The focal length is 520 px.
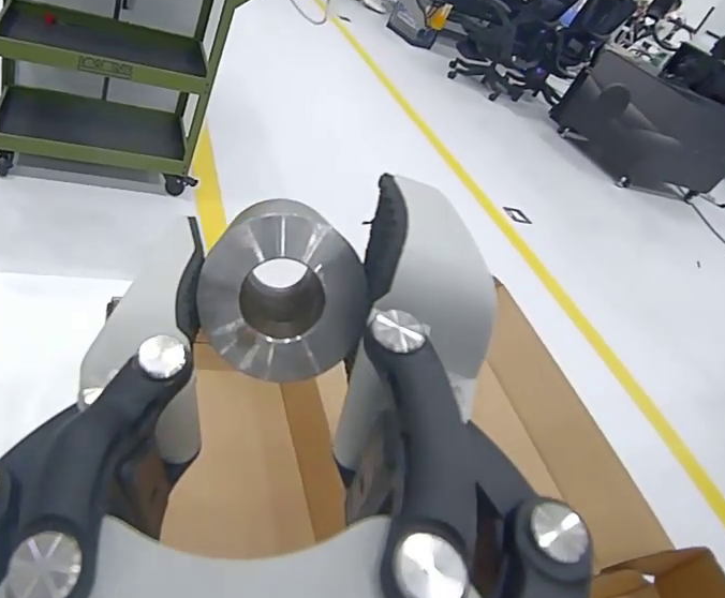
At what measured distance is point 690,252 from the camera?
10.319 ft

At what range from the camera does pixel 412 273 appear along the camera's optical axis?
102mm

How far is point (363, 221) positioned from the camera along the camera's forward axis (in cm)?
203.6

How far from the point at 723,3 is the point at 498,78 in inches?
54.58

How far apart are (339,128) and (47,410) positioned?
2.24 metres

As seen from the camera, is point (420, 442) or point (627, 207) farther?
point (627, 207)

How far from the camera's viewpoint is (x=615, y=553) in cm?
51.1

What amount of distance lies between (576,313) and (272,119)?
1527 mm

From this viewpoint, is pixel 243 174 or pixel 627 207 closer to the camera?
pixel 243 174

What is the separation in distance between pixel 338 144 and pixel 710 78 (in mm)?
2359

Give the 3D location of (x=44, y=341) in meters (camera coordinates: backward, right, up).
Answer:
(-0.527, -0.350, -0.052)

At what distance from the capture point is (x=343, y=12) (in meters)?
3.97

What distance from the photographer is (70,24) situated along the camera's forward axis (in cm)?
131.3

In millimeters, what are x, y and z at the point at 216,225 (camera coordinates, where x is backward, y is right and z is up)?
(-1665, -492, 239)

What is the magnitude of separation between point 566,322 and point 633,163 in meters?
1.79

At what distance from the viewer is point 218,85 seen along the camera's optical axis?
2322mm

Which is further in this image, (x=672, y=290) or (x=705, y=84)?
(x=705, y=84)

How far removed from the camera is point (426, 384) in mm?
87

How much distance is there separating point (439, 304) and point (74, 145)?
5.476 ft

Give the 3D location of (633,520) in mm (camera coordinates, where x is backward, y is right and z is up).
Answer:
(-521, 236, -194)

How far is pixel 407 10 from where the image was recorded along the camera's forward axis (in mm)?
4043

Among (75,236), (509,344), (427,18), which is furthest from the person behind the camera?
(427,18)

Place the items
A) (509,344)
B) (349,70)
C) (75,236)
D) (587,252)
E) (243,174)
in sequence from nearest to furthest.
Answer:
(509,344), (75,236), (243,174), (587,252), (349,70)
